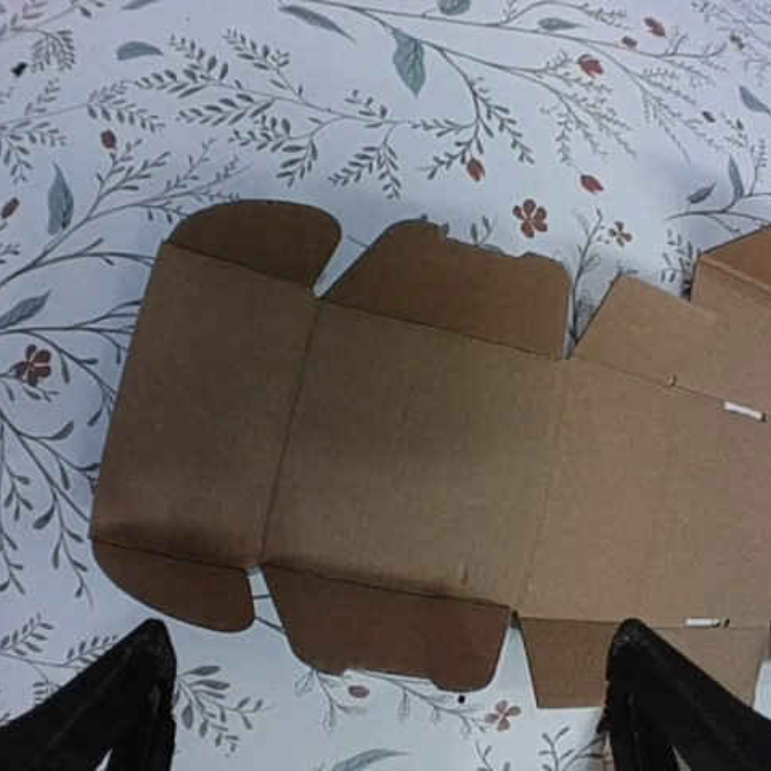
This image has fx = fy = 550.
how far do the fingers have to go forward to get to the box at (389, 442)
About 10.7 cm
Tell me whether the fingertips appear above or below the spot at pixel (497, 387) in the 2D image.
Below
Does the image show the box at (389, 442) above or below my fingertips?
Above
